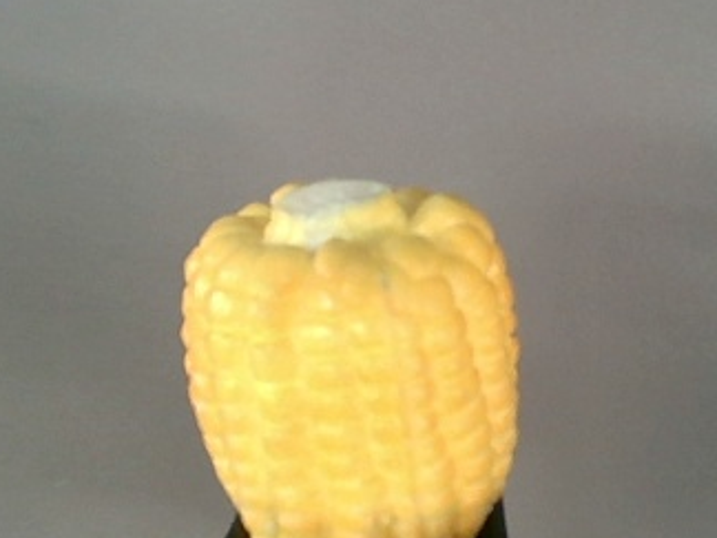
What depth would a depth sensor at the camera report for point (x=370, y=147)? -> Around 0.301 m.
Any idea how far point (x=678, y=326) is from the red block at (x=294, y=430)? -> No red block in view.
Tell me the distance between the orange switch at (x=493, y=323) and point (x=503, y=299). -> Orange switch not found.
depth from camera for point (x=45, y=326) -> Around 0.345 m.
